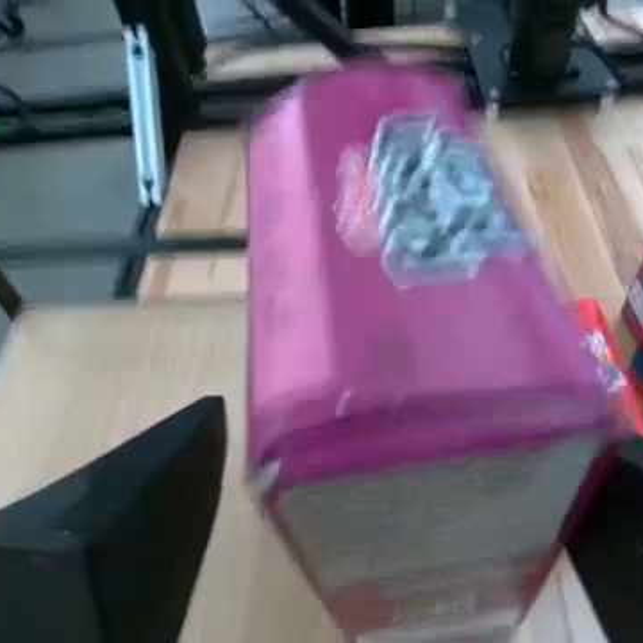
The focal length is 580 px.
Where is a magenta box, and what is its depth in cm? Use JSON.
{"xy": [434, 429], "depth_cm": 5.8}
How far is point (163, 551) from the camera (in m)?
0.075
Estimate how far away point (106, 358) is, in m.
0.224
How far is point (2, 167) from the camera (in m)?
2.190
